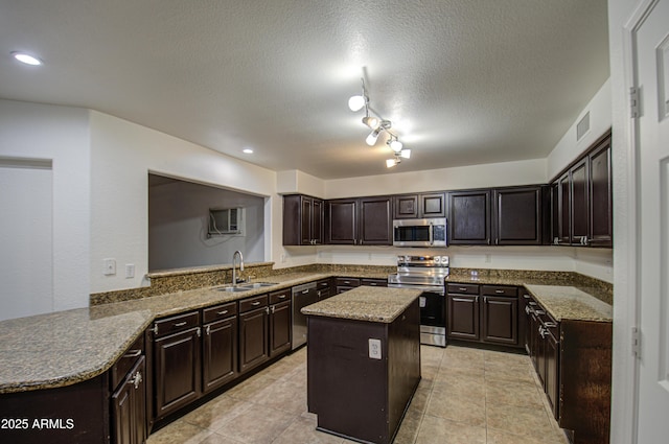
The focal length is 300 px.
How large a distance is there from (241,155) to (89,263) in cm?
199

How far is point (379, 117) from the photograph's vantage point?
8.77 feet

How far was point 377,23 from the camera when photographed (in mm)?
1489

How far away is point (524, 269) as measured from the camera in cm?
422

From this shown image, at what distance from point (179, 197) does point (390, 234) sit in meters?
3.66

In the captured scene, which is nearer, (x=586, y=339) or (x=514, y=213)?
(x=586, y=339)

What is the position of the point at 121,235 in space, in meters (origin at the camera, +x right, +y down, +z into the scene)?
(-1.86, 0.12, 2.65)

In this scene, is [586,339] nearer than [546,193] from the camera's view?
Yes

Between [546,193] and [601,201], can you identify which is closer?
[601,201]

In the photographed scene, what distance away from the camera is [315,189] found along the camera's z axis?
521cm

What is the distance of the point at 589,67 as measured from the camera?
1.88 metres

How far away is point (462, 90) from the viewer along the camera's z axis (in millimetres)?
2191

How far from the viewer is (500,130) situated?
3.01m

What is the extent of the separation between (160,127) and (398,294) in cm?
275

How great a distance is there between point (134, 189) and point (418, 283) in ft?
11.8

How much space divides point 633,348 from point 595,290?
2.50m

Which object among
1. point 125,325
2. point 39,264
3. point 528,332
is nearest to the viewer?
point 125,325

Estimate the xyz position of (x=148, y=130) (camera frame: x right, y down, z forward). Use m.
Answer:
(-1.75, -0.87, 2.86)

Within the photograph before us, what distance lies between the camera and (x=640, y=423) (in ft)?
3.53

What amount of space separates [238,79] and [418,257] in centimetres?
369

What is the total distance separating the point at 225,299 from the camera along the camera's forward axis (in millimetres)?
2871

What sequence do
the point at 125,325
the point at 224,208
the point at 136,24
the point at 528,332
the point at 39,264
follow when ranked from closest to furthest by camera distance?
the point at 136,24, the point at 125,325, the point at 39,264, the point at 528,332, the point at 224,208

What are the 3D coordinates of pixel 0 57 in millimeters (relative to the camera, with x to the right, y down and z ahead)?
(-1903, -935, 1726)
